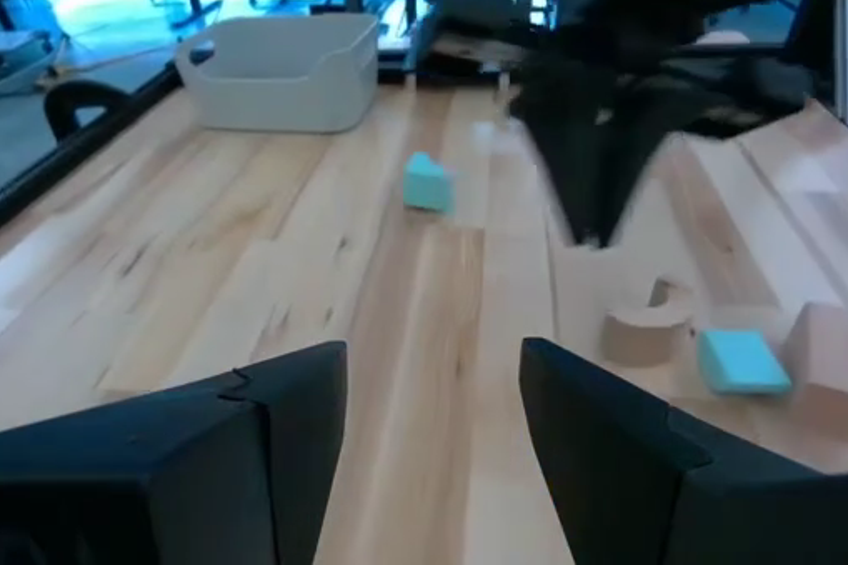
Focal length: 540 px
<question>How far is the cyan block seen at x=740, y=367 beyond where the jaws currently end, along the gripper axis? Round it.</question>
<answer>14 centimetres</answer>
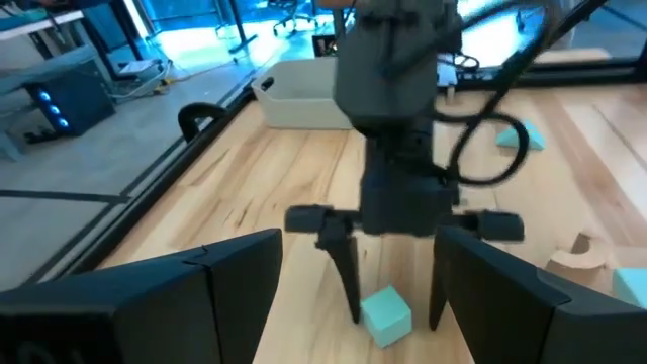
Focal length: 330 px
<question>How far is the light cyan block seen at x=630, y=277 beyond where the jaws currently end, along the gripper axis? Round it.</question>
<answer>13 centimetres</answer>
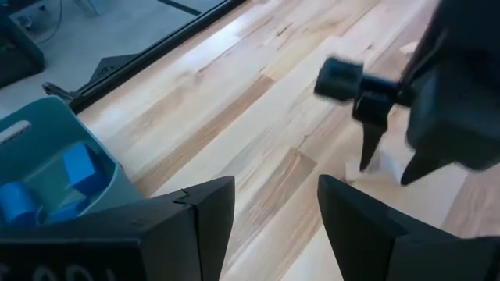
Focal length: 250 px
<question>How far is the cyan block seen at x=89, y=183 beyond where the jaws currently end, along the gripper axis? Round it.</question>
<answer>17 centimetres</answer>
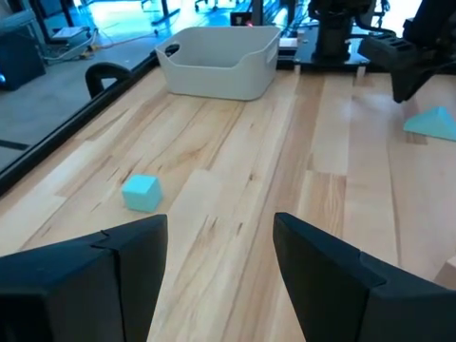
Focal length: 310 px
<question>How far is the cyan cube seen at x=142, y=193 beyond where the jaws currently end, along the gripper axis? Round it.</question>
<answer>20 centimetres</answer>
